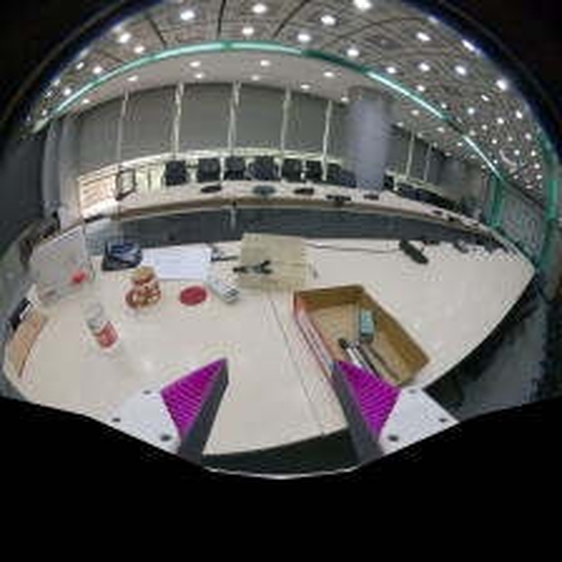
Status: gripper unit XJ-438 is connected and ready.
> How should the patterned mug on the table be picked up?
By its handle, keeping it upright.
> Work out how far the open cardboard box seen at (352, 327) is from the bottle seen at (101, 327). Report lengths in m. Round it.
0.6
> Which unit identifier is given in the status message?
The unit identifier given is XJ-438.
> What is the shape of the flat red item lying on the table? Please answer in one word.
Round
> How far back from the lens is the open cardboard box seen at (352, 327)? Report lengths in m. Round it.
0.6
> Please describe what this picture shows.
The picture shows a wide-angle view of a conference room in which a two-fingered gripper faces a pale table holding a bottle, a patterned mug, an open cardboard box and other items.
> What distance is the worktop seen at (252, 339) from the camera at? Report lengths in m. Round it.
0.5
